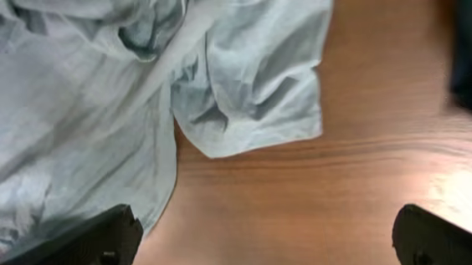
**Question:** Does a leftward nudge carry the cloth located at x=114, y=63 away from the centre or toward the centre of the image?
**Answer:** Away from the centre.

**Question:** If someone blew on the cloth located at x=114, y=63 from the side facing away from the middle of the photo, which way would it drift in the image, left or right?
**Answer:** Right.

